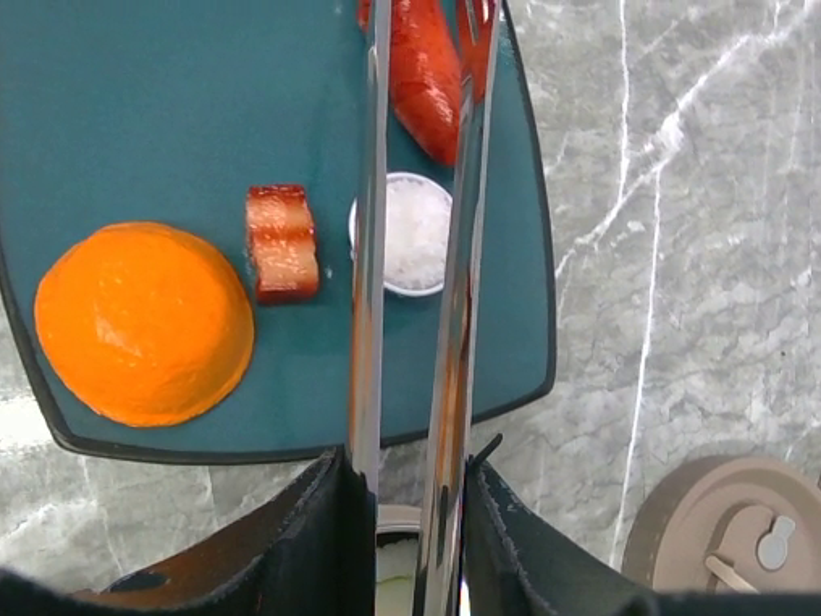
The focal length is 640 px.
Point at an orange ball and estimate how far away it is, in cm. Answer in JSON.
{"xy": [143, 324], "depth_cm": 17.5}
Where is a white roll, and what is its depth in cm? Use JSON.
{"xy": [403, 235], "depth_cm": 20.9}
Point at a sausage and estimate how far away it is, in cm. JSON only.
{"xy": [427, 65], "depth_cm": 21.7}
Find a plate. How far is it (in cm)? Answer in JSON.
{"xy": [159, 131], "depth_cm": 20.5}
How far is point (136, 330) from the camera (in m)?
0.17
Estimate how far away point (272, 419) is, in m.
0.21
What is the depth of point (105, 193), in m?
0.20
